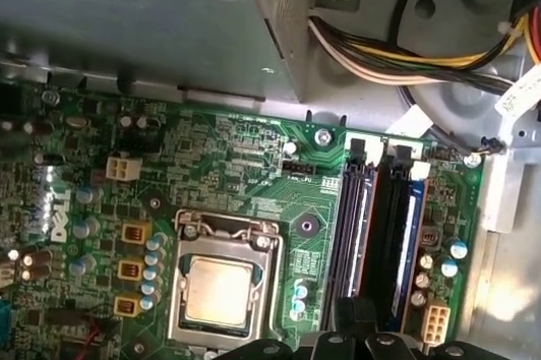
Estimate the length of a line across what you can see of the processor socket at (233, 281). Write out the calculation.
True size ≈ 5.0 cm
Edge pixels: (172, 277), (275, 285)
Size in pixels = sqrt((275 - 172)^2 + (285 - 277)^2) = 103 px
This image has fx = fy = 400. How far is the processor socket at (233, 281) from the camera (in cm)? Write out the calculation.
Depth = focal length * true size / size in pixels = 400 * 5.0 / 103 = 19.4 cm
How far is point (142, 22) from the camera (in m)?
0.089
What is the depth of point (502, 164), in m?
0.199
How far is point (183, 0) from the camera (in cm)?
7.0
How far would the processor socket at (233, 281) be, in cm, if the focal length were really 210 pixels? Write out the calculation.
Depth = focal length * true size / size in pixels = 210 * 5.0 / 103 = 10.2 cm
